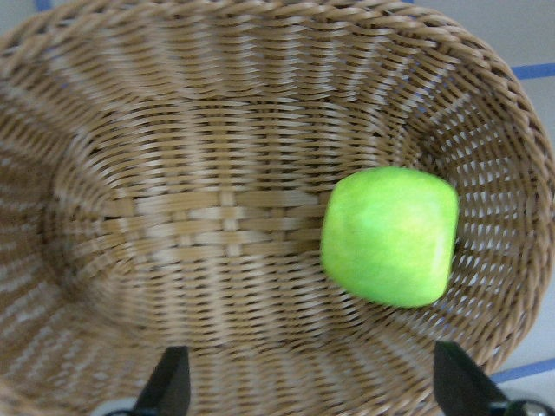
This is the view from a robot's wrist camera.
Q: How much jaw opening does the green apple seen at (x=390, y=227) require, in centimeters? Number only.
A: 7.1
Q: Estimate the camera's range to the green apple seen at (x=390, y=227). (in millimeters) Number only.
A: 210
